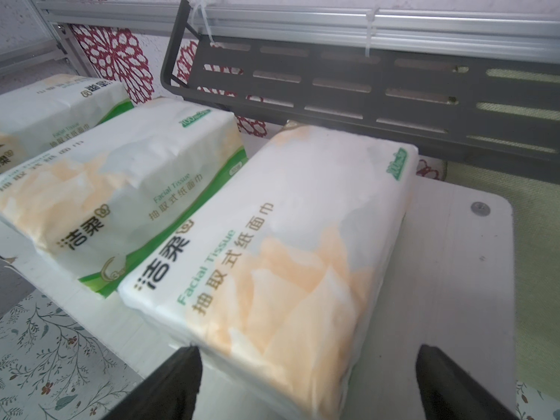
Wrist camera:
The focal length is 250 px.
If the camera faces along -z, as in OpenGL, which would have the smaller z coordinate, the outer white pack located at (98,200) or the inner white pack located at (77,101)?
A) the outer white pack
B) the inner white pack
B) the inner white pack
Would a stick that only spans the distance from the camera to the inner white pack located at (77,101) be long enough to touch the outer white pack located at (98,200) from the camera?
A) no
B) yes
B) yes
A horizontal line sweeps up the photo from the bottom edge. Which of the inner white pack located at (77,101) or the outer white pack located at (98,200) does it touch first?
A) the inner white pack
B) the outer white pack
B) the outer white pack
